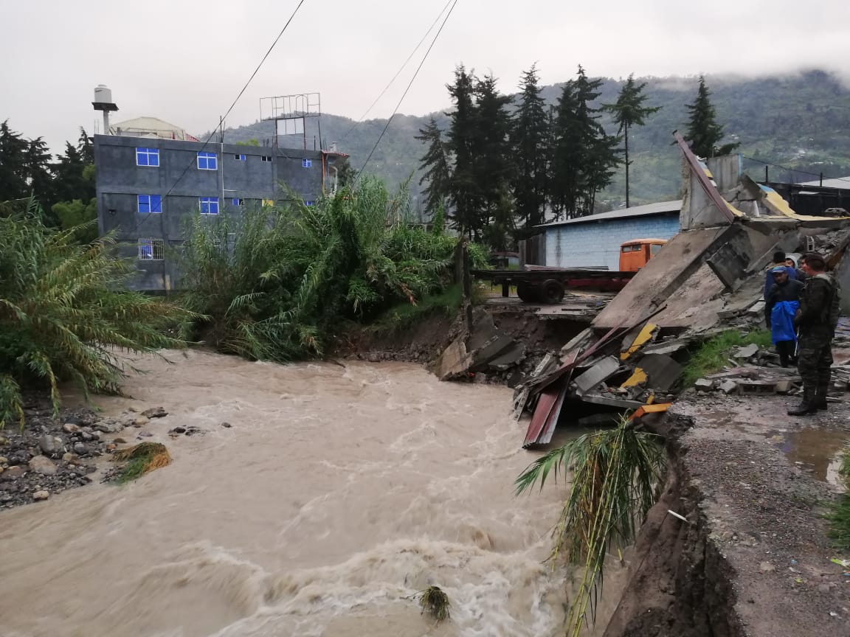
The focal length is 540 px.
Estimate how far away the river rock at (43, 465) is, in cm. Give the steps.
Endpoints: (28, 461), (57, 471)
Actual span ≈ 31.2 cm
Span in the image = √((57 - 28)² + (471 - 461)²) = 31 px
Distance from the camera = focal length · actual span / span in the image = 540 · 31.2 / 31 = 543.5 cm
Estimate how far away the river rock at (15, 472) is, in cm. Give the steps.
Endpoints: (0, 476), (27, 469)
Actual span ≈ 28.5 cm
Span in the image = √((27 - 0)² + (476 - 469)²) = 28 px
Distance from the camera = focal length · actual span / span in the image = 540 · 28.5 / 28 = 549.6 cm
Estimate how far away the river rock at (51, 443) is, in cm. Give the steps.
Endpoints: (38, 445), (64, 445)
Actual span ≈ 28.9 cm
Span in the image = 64 - 38 = 26 px
Distance from the camera = focal length · actual span / span in the image = 540 · 28.9 / 26 = 600.2 cm
